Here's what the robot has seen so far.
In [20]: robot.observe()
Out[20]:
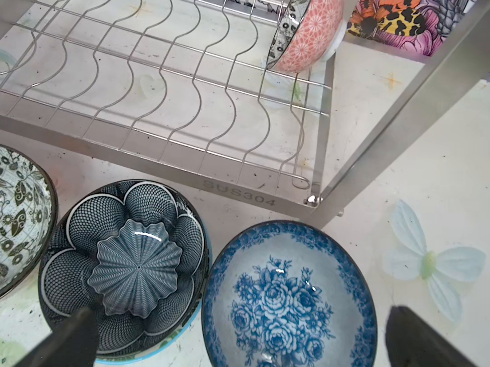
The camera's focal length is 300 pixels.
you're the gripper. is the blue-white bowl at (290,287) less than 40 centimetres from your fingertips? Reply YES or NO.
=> YES.
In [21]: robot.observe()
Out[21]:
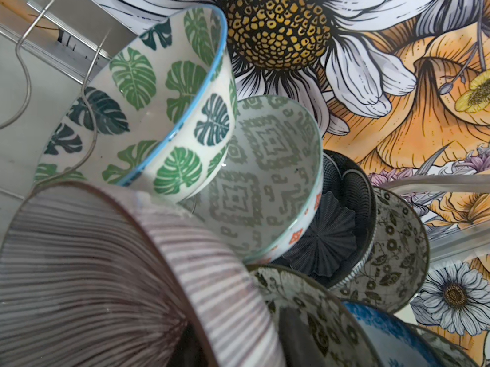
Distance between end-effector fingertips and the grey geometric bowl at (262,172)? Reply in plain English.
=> 14.5 centimetres from the fingertips.
